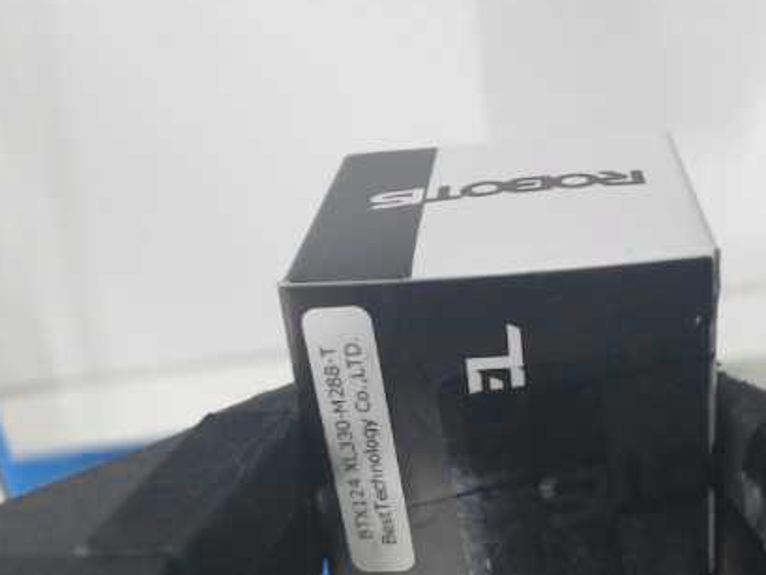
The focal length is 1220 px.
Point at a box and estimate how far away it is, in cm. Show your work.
Pixel: (499, 306)
Edges: (307, 435), (711, 407)
Size in the image = √((711 − 307)² + (435 − 407)²) = 405 px
Real size ≈ 4.5 cm
Distance = focal length × real size / size in the image = 1220 × 4.5 / 405 = 13.6 cm
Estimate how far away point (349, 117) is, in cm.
24.2
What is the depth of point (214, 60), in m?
0.239
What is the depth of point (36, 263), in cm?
26.2
